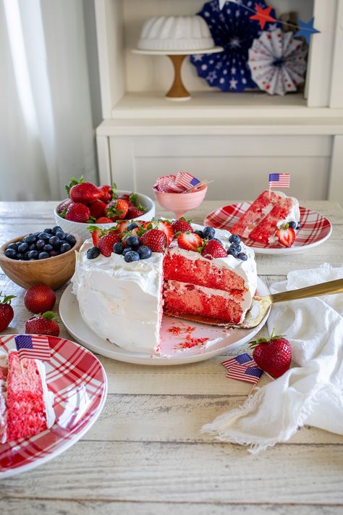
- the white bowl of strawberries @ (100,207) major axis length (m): 0.17
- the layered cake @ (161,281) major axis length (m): 0.26
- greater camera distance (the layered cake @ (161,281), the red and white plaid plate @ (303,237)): red and white plaid plate
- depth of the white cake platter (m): 1.16
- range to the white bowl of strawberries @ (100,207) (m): 1.36
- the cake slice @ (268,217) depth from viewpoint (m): 1.41
